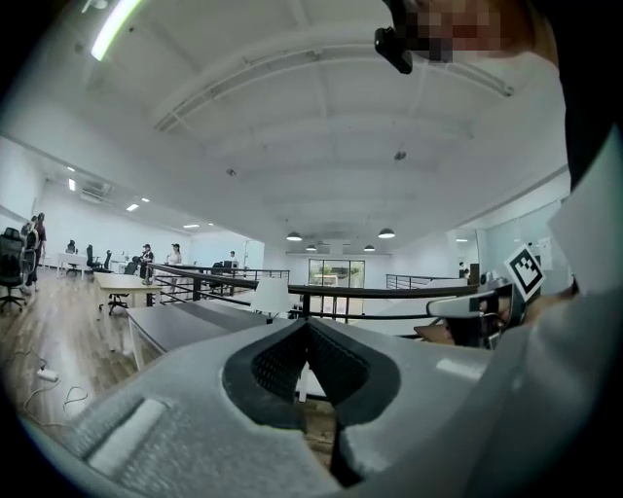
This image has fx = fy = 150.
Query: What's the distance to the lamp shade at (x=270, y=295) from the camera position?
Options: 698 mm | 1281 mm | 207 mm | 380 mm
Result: 698 mm
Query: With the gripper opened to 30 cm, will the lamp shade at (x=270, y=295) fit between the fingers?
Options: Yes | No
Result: Yes
